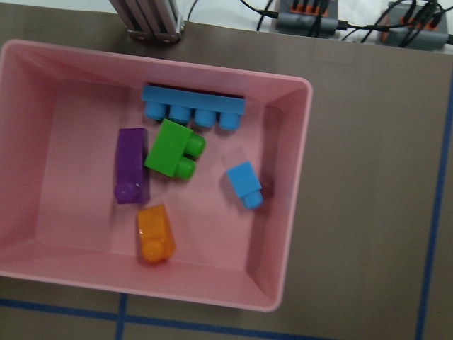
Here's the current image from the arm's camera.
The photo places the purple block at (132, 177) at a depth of 15.3 inches.
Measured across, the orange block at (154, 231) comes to 1.5 inches.
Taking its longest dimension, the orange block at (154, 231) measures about 2.5 inches.
